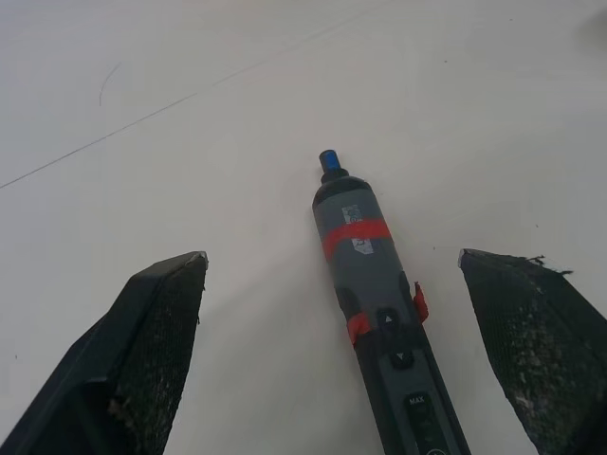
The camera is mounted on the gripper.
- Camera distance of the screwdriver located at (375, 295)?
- 16.1 cm or so.
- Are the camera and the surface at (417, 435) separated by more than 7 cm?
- Yes
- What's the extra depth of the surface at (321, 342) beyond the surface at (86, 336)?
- The gap is 11.2 cm.
